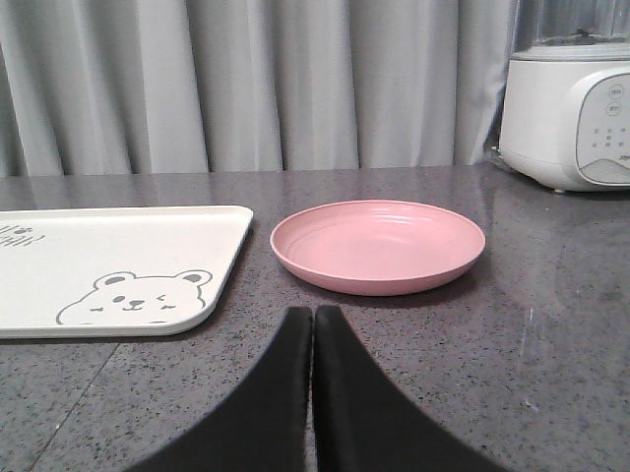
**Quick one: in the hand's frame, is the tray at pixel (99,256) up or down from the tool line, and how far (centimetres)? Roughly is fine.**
Move the gripper 14 cm down.

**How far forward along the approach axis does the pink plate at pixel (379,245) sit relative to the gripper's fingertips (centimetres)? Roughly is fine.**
35 cm ahead.

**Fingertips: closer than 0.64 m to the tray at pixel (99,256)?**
Yes

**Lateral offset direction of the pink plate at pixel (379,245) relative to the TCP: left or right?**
Should be right.

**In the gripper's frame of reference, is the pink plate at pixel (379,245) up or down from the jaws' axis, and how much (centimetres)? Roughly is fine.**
The gripper should go 13 cm down.

